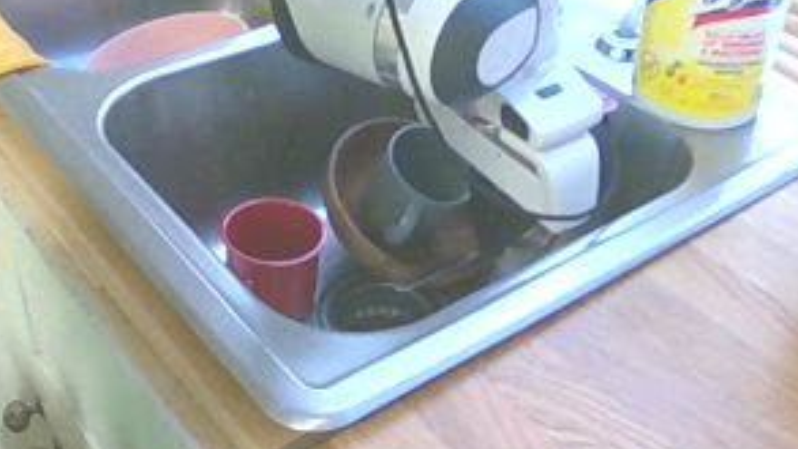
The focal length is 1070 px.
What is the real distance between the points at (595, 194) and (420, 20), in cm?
21.9
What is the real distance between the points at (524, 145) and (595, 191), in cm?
6.8
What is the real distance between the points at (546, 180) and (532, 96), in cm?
6.3
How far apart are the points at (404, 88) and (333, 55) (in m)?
0.057
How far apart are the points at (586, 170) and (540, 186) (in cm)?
3.7
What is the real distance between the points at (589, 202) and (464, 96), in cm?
16.6
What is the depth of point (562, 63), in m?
0.803
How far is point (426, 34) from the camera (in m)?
0.683
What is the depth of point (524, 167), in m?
0.821
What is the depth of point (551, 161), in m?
0.779
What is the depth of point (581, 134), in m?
0.784
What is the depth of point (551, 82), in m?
0.791
